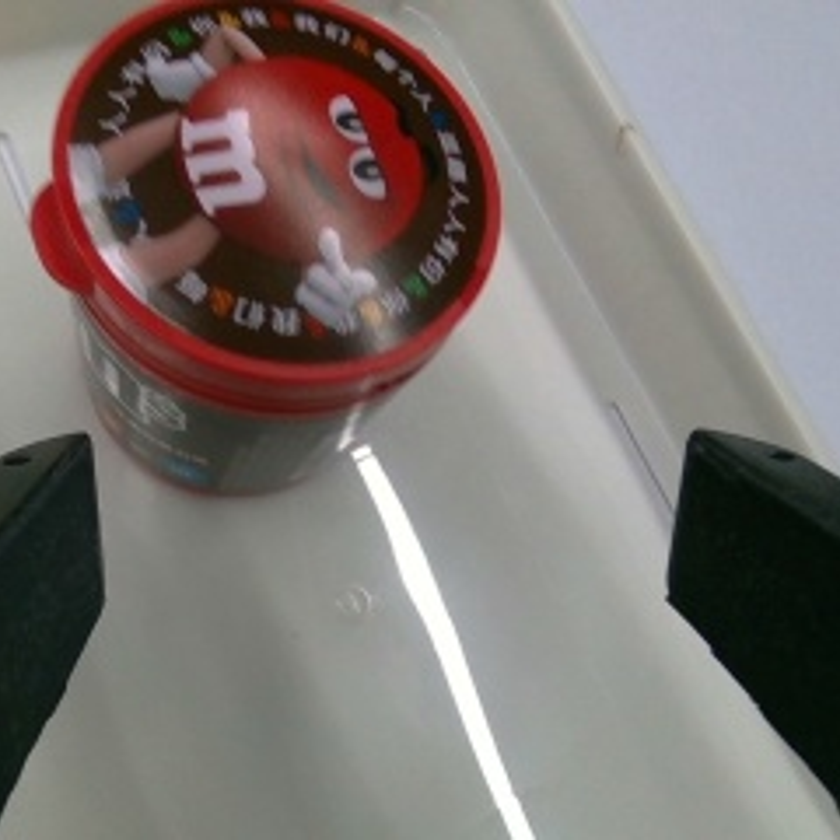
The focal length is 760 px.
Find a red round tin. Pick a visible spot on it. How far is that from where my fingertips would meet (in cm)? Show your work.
Where the fingertips would meet: pixel (380, 463), depth ≈ 11.2 cm
Red round tin: pixel (267, 215), depth ≈ 10.2 cm
Ahead = object depth - fingertip depth = 10.2 - 11.2 = -1.0 cm
Right of the fingertips ≈ -1.6 cm
Down from the fingertips ≈ -3.4 cm
Straight-line distance = sqrt(ahead^2 + right^2 + down^2) = sqrt((-1.0)^2 + (-1.6)^2 + (-3.4)^2) = 3.9 cm
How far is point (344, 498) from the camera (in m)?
0.18
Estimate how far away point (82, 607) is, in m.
0.09
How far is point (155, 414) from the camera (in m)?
0.12
